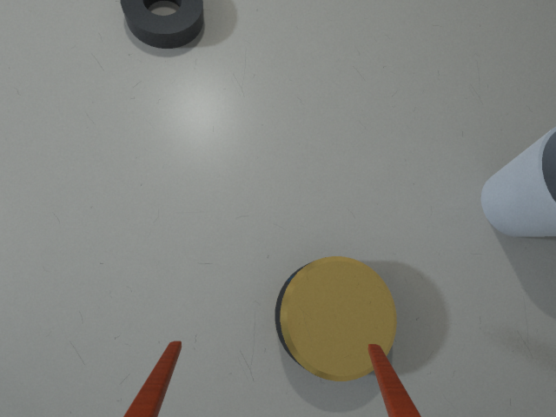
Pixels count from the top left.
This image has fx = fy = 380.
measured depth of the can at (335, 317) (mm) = 266
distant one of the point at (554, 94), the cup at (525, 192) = point at (554, 94)
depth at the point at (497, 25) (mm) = 399
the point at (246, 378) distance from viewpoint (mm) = 280
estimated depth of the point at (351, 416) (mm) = 284
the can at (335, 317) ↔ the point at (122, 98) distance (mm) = 243
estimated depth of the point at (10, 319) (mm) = 266
